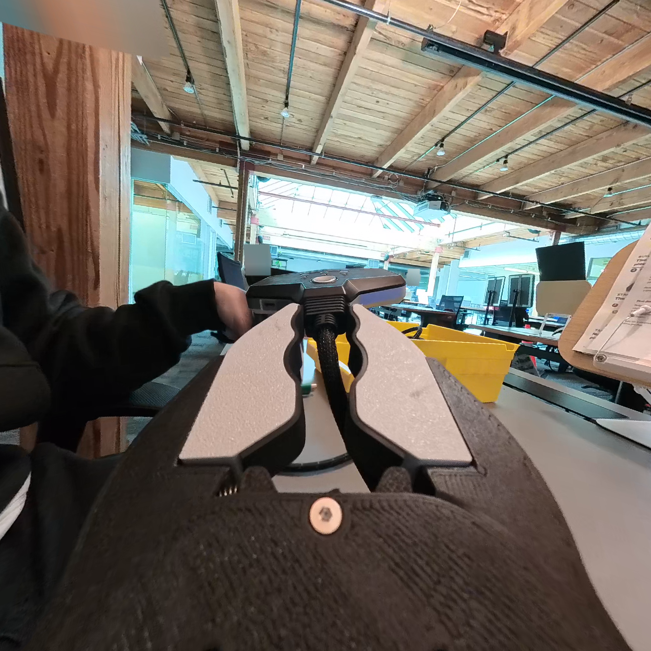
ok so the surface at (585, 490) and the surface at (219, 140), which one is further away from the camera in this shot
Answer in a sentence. The surface at (219, 140) is farther.
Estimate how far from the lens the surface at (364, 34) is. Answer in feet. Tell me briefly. Approximately 8.1 feet.
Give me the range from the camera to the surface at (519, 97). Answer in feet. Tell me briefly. Roughly 11.1 feet.
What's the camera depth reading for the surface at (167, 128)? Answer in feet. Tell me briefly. Close to 14.7 feet.
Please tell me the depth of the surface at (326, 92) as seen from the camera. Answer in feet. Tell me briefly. 11.9 feet, roughly.
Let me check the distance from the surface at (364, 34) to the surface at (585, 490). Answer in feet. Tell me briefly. Approximately 11.7 feet.
